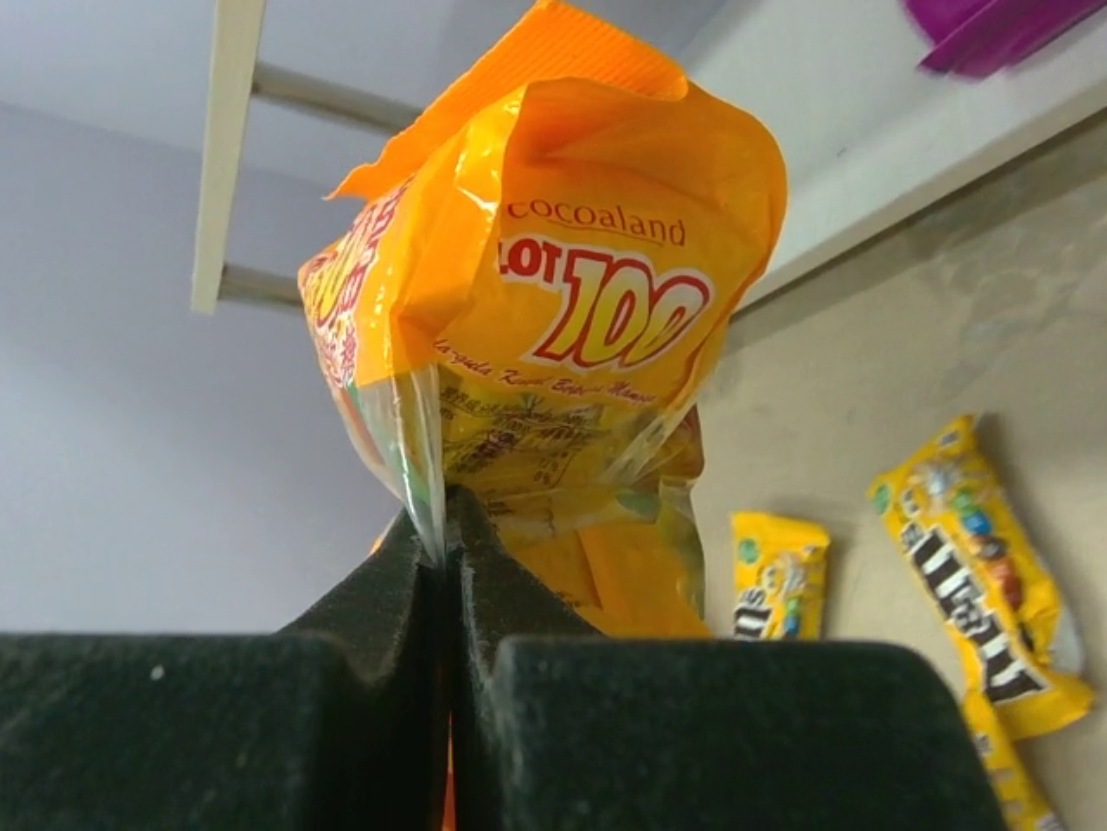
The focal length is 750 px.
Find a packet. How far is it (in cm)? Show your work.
Location: (938, 497)
Edge pixels: (939, 607), (1038, 558)
Apparent span = sqrt((1038 - 939)^2 + (607 - 558)^2) = 110 px
Real span ≈ 4.4 cm
Depth = focal length * real span / apparent span = 750 * 4.4 / 110 = 30.0 cm
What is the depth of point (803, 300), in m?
0.45
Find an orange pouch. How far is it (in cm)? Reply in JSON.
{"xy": [540, 269], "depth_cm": 10.3}
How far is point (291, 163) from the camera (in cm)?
86.6
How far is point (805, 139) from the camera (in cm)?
38.0
